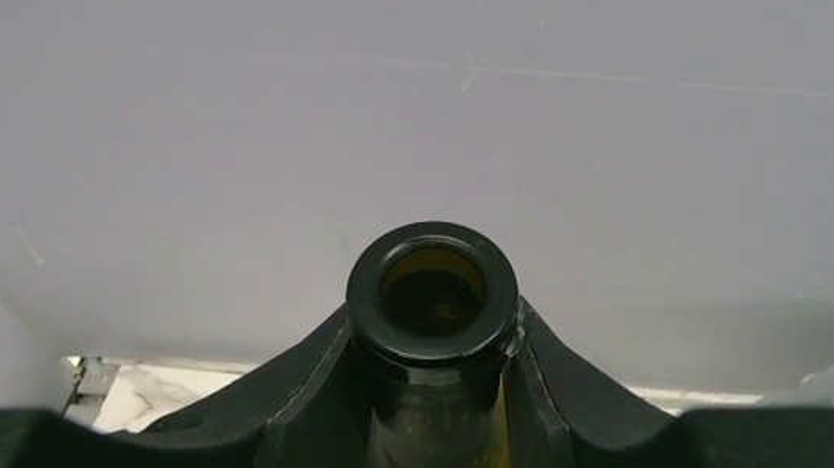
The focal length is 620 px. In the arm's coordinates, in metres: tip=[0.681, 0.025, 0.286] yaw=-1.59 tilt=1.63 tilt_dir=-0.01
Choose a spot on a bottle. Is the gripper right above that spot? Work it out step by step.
Bottle: pixel (432, 292)
Where the gripper would land: (439, 307)
Gap right in the image ≈ -0.002 m
Gap up in the image ≈ -0.009 m (as if seen from straight overhead; perspective puts the point's pixel above the landing spot)
Image right, in the arm's axes = (cos(yaw), sin(yaw)) = (cos(-1.59), sin(-1.59)) = (-0.019, -1.000)
Image up, in the arm's axes = (-sin(yaw), cos(yaw)) = (1.000, -0.019)
Move = gap right * image right + gap up * image up = -0.002 * (-0.019, -1.000) + (-0.009) * (1.000, -0.019) = (-0.009, 0.002) m
Target = tip + move = (0.681, 0.025) + (-0.009, 0.002) = (0.672, 0.027) m
Length of the move = sqrt((-0.009)^2 + 0.002^2) = 0.009 m
Lined up (within 0.02 m)? 0.009 < 0.02, so yes
